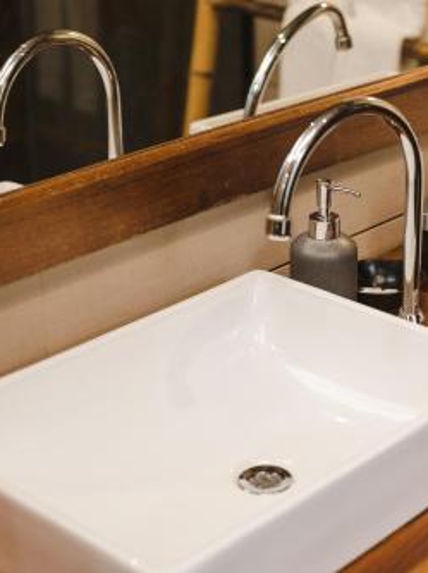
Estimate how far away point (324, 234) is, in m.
1.565
